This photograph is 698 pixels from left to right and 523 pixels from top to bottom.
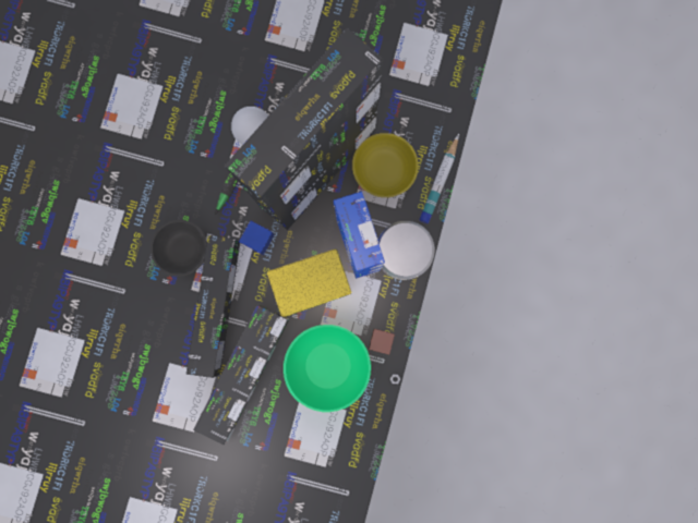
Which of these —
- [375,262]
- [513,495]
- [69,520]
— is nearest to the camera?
[375,262]

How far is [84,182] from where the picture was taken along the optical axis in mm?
993

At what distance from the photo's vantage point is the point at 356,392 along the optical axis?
3.074ft

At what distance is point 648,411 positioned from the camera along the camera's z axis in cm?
157.6

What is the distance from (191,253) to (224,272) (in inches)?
3.12

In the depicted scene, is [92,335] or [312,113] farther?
[92,335]

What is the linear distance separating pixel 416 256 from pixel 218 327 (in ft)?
0.97

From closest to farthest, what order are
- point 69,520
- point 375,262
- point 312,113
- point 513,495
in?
point 312,113 < point 375,262 < point 69,520 < point 513,495

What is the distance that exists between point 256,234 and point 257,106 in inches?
8.00

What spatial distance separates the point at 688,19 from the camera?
1653mm

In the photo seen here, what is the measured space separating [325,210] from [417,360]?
2.324 ft

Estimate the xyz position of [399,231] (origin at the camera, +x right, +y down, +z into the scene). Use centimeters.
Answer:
(7.4, -4.3, 94.9)

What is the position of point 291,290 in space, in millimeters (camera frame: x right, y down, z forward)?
(-82, 41, 942)

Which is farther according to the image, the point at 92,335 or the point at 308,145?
the point at 92,335

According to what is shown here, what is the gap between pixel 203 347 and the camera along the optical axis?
0.92 m

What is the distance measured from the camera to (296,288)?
94.3 centimetres

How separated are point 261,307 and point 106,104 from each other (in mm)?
390

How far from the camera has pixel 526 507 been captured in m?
1.56

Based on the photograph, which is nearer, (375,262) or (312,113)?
(312,113)

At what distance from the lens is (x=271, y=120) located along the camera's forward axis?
707 millimetres

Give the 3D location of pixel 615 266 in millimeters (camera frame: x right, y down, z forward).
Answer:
(663, 12, 1604)

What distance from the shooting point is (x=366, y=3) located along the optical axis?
1.01 m

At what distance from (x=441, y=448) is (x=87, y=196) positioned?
100.3 centimetres
